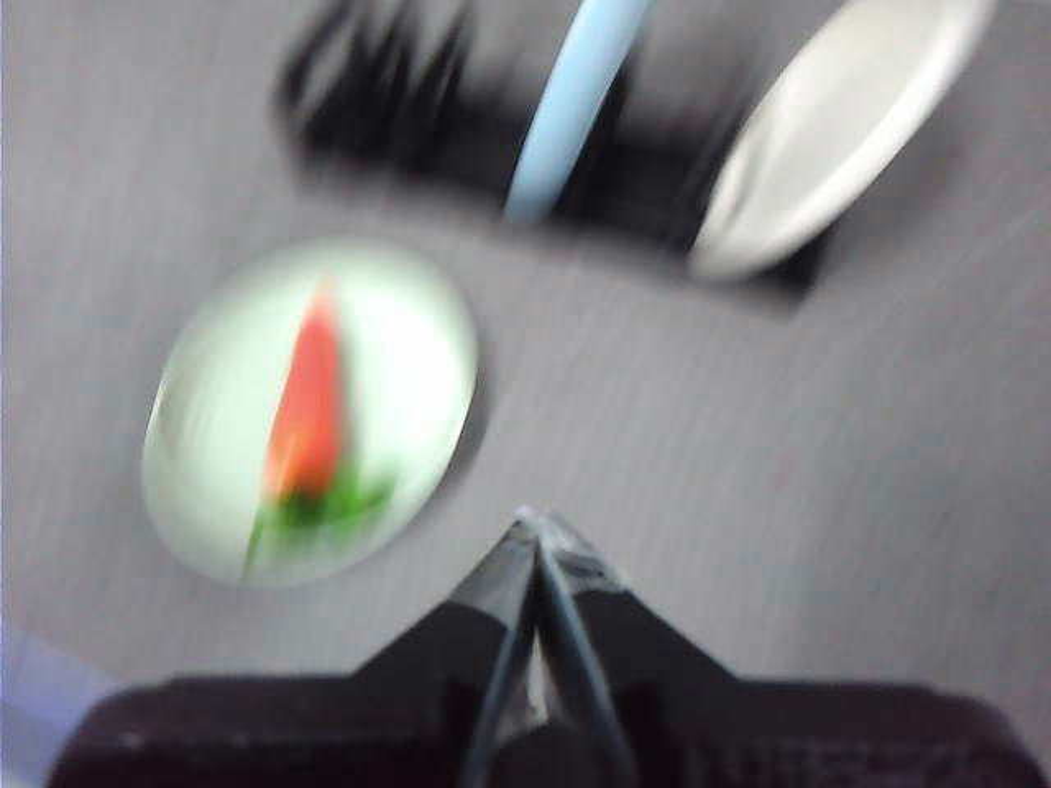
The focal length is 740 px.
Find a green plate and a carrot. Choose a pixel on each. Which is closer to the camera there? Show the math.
Green plate: at (406, 332), depth ~ 51.7 cm
Carrot: at (304, 447), depth ~ 42.8 cm
Depths: 42.8 < 51.7
Answer: carrot
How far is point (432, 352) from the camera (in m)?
0.501
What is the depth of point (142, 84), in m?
0.668
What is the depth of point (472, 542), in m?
0.437
